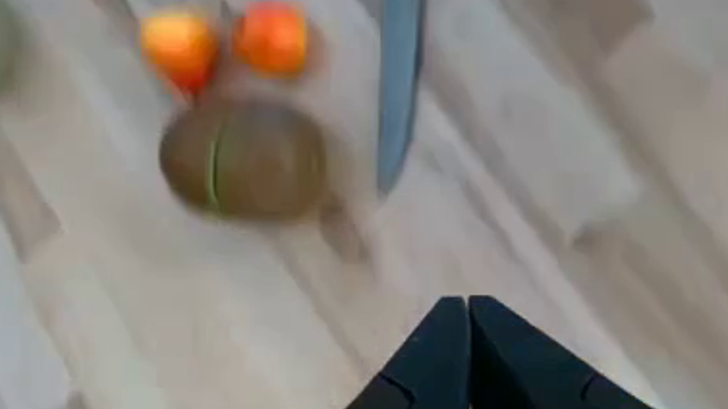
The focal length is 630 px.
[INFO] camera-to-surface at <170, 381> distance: 11.7 in
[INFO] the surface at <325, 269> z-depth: 10.8 in
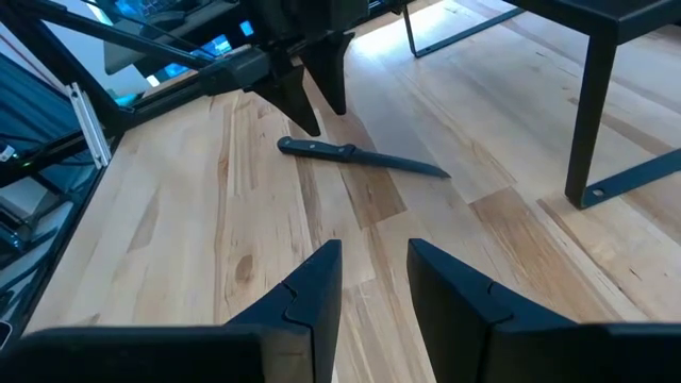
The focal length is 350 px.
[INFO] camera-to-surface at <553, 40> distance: 15.5 in
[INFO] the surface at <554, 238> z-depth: 9.2 in
